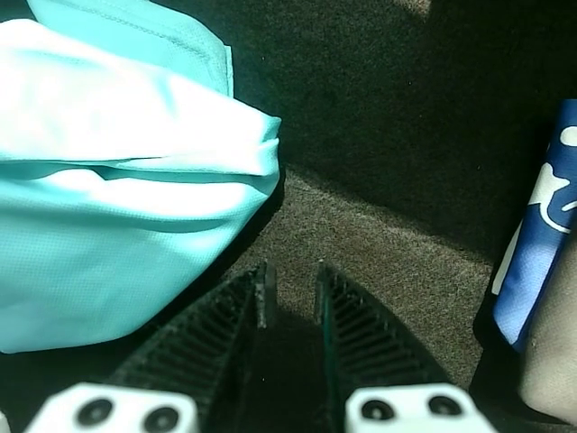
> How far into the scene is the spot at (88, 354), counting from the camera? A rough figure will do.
roughly 272 millimetres
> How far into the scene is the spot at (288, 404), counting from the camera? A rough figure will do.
roughly 274 millimetres
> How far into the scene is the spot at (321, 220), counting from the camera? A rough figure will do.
roughly 249 millimetres
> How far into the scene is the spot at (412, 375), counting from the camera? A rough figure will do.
roughly 86 millimetres
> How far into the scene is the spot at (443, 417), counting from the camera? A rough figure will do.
roughly 74 millimetres
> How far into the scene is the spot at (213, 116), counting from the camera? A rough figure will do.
roughly 207 millimetres
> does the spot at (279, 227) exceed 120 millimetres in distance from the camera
yes
